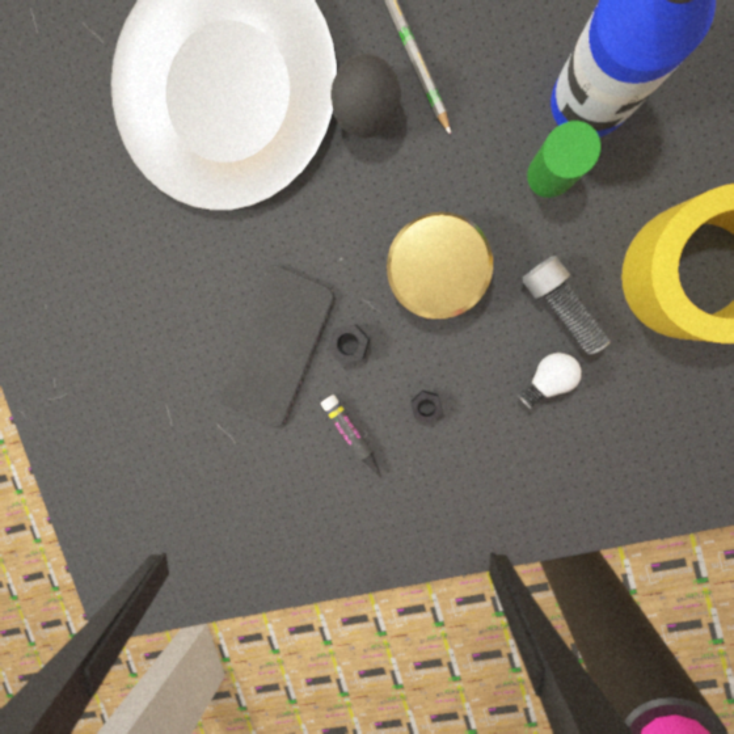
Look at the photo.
How far from the camera would you say the bulb at pixel (552, 378) is? Tell me briefly.
About 13 inches from the camera.
How far from the camera would you say the marker at pixel (350, 433) is? Tell me briefly.
About 15 inches from the camera.
How far from the camera would you say the spot at (247, 633) is? Tell me briefly.
About 57 inches from the camera.
How far from the camera would you say the cylinder at pixel (564, 159) is? Tell me briefly.
About 12 inches from the camera.
How far from the camera would you say the ball at pixel (366, 96) is? Tell me briefly.
About 12 inches from the camera.
How far from the camera would you say the nut at pixel (426, 416) is? Tell me briefly.
About 15 inches from the camera.
depth of the bolt at pixel (565, 303)
Tell me briefly.
13 inches, roughly.
From the camera, how far is the can at pixel (439, 265)? Answer in a sentence.
The camera is 13 inches from the can at pixel (439, 265).
